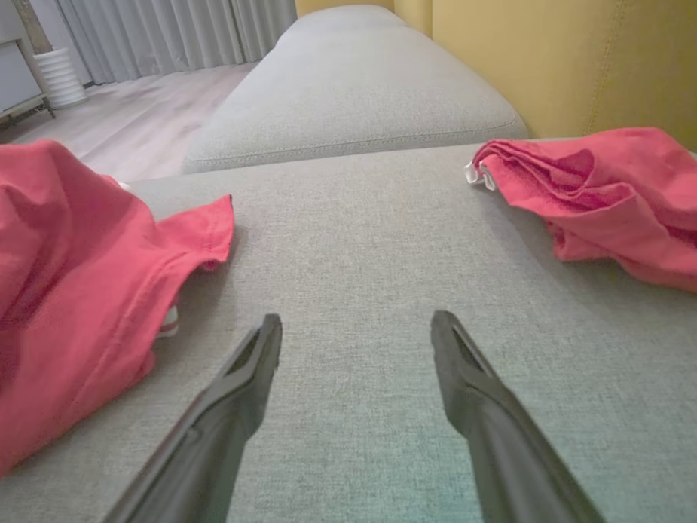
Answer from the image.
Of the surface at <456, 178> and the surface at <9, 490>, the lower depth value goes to the surface at <9, 490>.
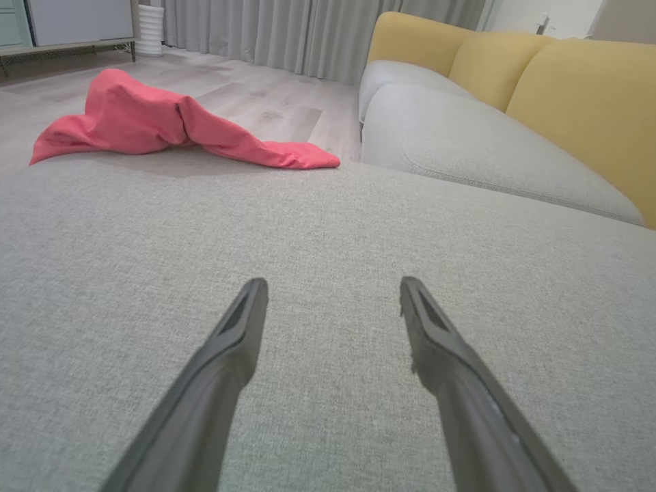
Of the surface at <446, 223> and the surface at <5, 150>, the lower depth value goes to the surface at <446, 223>.
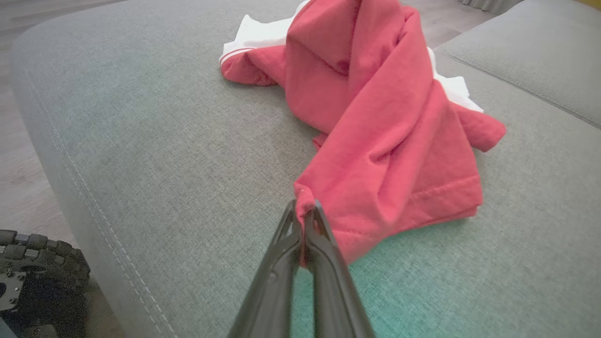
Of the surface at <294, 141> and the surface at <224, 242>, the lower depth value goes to the surface at <224, 242>.
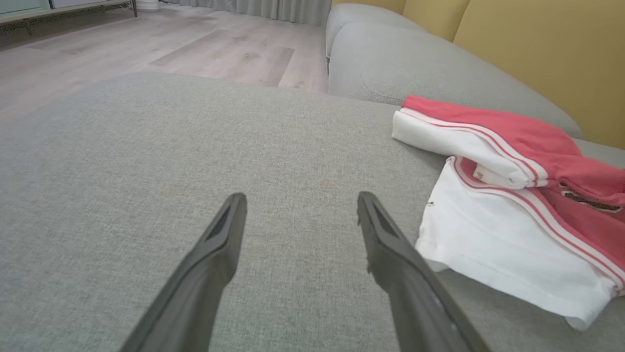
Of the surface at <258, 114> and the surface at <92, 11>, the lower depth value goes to the surface at <258, 114>.
